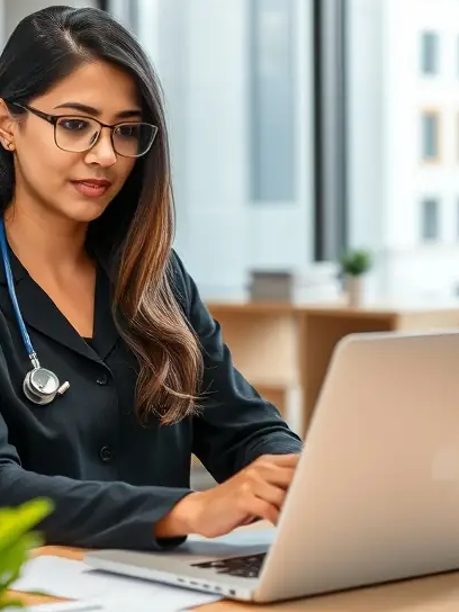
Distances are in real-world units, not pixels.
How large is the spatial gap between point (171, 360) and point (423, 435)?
65 cm

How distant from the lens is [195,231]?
6.41 metres

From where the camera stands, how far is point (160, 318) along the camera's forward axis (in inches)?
81.8

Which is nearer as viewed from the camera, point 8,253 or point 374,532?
point 374,532

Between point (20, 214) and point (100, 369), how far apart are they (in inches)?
9.6

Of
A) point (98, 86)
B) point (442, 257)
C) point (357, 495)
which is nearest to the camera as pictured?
point (357, 495)

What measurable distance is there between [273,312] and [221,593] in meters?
3.96

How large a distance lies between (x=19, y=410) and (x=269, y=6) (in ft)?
14.2

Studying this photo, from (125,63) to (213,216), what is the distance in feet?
14.2

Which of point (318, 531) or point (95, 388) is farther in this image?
point (95, 388)

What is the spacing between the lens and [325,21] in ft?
19.2

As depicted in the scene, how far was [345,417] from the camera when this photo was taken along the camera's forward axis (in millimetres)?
1380

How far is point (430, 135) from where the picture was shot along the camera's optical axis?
5.71m

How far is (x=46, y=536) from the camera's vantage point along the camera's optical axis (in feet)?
5.63

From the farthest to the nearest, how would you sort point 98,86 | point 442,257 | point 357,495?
1. point 442,257
2. point 98,86
3. point 357,495

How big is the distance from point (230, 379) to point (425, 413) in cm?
72

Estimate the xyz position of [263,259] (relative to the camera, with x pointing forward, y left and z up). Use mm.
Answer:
(6207, -137, 187)

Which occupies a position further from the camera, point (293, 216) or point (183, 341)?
point (293, 216)

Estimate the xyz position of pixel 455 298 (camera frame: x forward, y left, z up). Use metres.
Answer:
(5.70, -0.82, 0.03)

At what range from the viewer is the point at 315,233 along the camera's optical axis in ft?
19.7

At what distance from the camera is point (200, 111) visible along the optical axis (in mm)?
6347

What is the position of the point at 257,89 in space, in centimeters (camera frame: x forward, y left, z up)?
(615, -11, 86)

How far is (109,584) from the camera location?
4.99 ft
